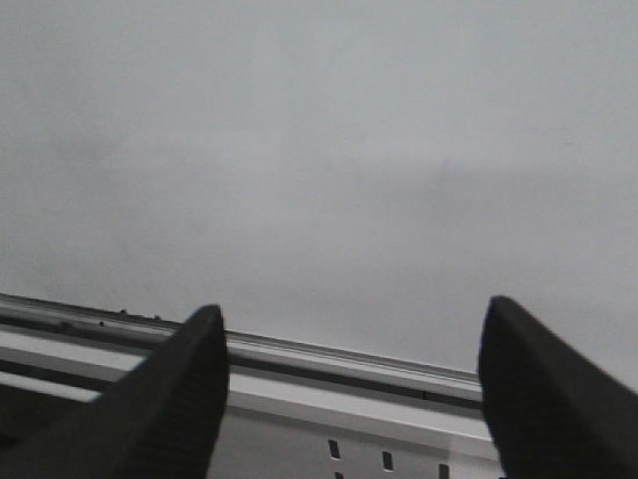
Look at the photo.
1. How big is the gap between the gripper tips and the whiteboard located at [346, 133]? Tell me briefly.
Measured at the fingertips, my distance to the whiteboard located at [346, 133] is 152 mm.
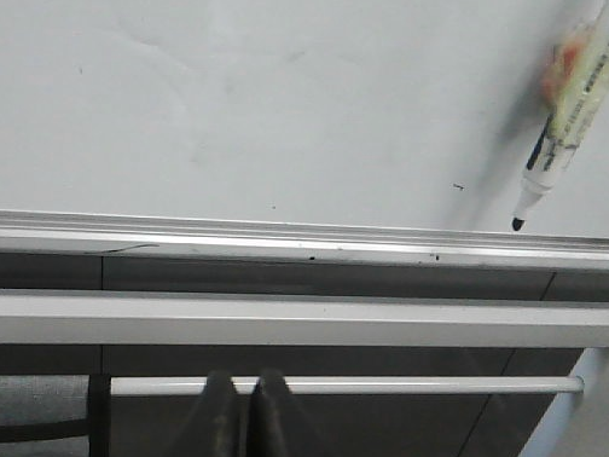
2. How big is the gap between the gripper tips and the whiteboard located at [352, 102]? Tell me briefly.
Measured at the fingertips, my distance to the whiteboard located at [352, 102] is 165 mm.
